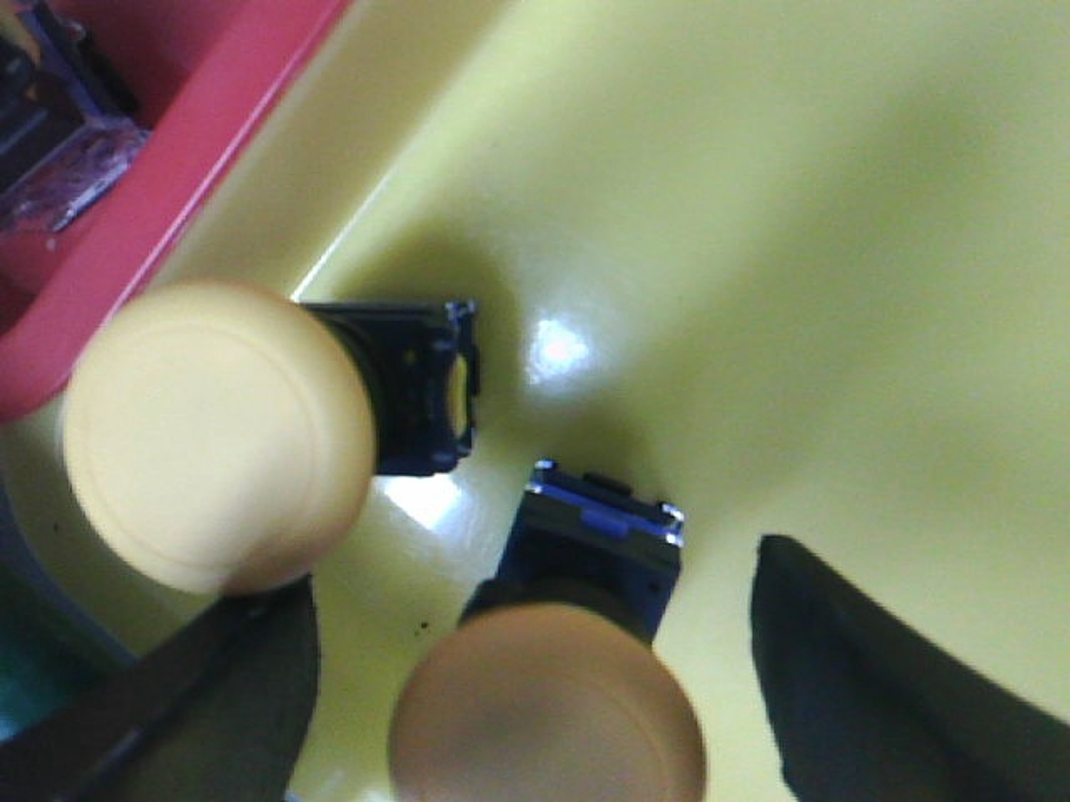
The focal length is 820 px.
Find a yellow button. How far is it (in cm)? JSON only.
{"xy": [221, 426], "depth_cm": 9.6}
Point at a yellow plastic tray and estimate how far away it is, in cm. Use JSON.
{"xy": [756, 234], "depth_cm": 16.1}
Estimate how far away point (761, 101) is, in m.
0.158
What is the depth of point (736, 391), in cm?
16.5
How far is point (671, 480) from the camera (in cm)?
16.8
